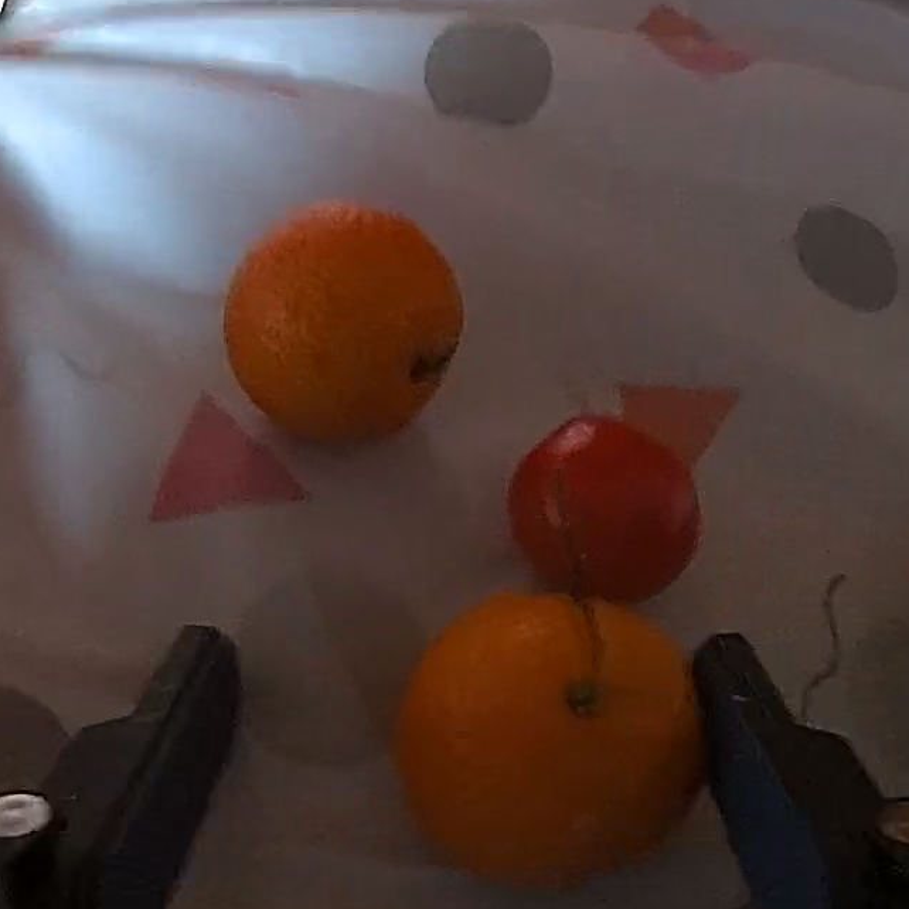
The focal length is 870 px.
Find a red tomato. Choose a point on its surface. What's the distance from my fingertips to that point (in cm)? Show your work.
Where the fingertips would meet: at (458, 639), depth ≈ 13.1 cm
Red tomato: at (605, 510), depth ≈ 12.7 cm
Forward = object depth - fingertip depth = 12.7 - 13.1 = -0.4 cm
Right of the fingertips ≈ 2.2 cm
Down from the fingertips ≈ -2.0 cm
Straight-line distance = √(forward² + right² + down²) = √((-0.4)² + 2.2² + (-2.0)²) = 3.0 cm
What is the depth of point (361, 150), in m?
0.187
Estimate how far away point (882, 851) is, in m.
0.070
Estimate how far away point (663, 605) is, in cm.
14.2
